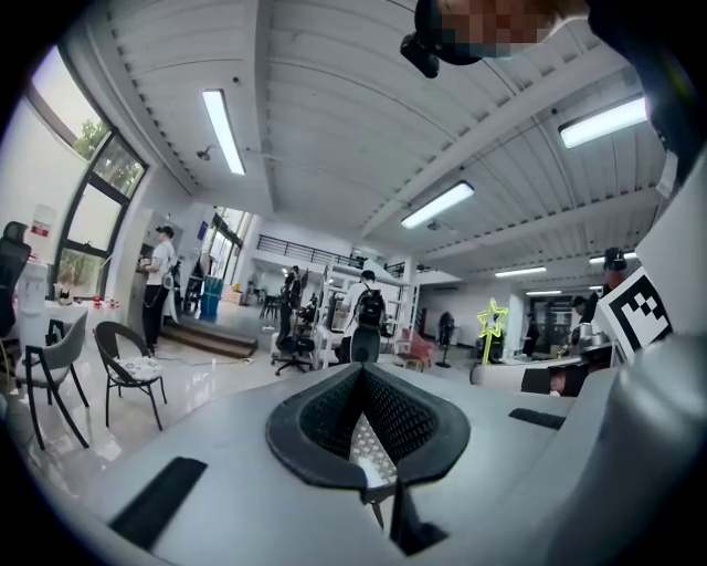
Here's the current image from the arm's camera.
**Question:** What's the camera's distance to the spot at (x=413, y=257), in feet? Reply in plain English.
**Answer:** The camera sees the spot at (x=413, y=257) at a depth of 13.0 feet.

**Question:** Between the spot at (x=435, y=296) and the spot at (x=286, y=354), what's the distance, in feet? Reply in plain English.
**Answer:** The real-world distance between the spot at (x=435, y=296) and the spot at (x=286, y=354) is approximately 17.7 feet.

**Question:** From the viewpoint of this shot, is the spot at (x=435, y=296) under 8.5 feet away? Answer yes or no.
**Answer:** no

**Question:** Depth-wise, which is further back, the spot at (x=286, y=354) or the spot at (x=230, y=251)? Reply in plain English.
**Answer:** Of the spot at (x=286, y=354) and the spot at (x=230, y=251), the camera is farther from the spot at (x=230, y=251).

**Question:** Of the spot at (x=375, y=216) and the spot at (x=336, y=322), which sits deeper in the scene? Reply in plain English.
**Answer:** Between the spot at (x=336, y=322) and the spot at (x=375, y=216), the one that lies farther from the camera is the spot at (x=375, y=216).

**Question:** From the camera, how far is the spot at (x=452, y=360), in feet? Reply in plain English.
**Answer:** From the viewpoint of this photo, the spot at (x=452, y=360) is 13.6 feet away.

**Question:** What's the 3D distance the spot at (x=230, y=251) to the spot at (x=336, y=322), in feet? Reply in plain English.
**Answer:** As the crow flies, the spot at (x=230, y=251) to the spot at (x=336, y=322) is 17.4 feet.

